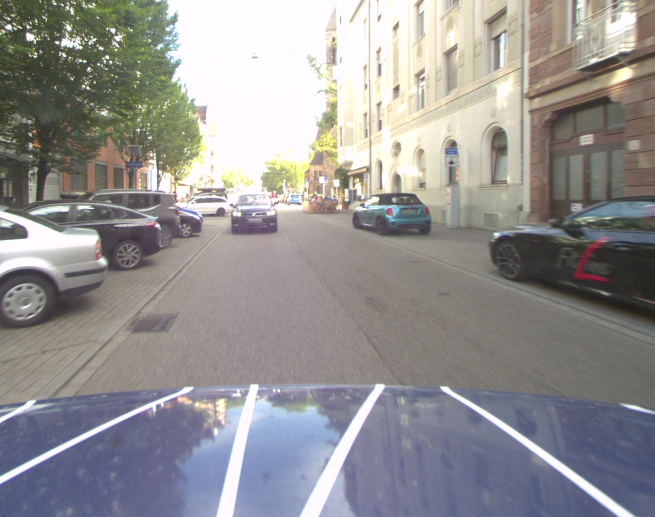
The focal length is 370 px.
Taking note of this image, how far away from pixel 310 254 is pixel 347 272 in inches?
90.3

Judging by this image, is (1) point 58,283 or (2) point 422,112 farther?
(2) point 422,112

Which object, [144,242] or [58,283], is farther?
[144,242]

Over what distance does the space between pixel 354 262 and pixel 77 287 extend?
607 cm

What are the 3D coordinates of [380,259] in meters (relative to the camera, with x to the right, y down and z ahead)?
(1.17, -0.03, 9.46)

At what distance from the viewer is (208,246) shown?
11733mm

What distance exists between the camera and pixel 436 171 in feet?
57.9

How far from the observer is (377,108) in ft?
82.2

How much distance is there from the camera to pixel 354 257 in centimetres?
966

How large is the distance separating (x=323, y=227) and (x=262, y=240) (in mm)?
4680

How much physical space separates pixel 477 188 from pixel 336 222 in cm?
739

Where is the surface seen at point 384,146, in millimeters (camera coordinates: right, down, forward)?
(3427, -7156, 24023)

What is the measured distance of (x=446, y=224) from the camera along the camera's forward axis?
17155 mm

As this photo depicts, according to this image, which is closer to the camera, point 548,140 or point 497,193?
point 548,140

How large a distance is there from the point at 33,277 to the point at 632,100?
11432mm

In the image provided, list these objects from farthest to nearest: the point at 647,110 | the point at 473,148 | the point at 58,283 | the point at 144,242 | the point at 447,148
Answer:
the point at 447,148
the point at 473,148
the point at 647,110
the point at 144,242
the point at 58,283

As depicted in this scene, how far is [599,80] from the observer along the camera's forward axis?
943cm

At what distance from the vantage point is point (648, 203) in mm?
8840

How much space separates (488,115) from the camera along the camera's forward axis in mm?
13696

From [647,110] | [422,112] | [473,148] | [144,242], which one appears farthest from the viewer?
[422,112]

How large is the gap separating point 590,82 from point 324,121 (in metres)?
40.2

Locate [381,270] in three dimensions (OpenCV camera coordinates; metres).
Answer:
(1.03, 0.19, 8.24)

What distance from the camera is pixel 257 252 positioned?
10.5 meters
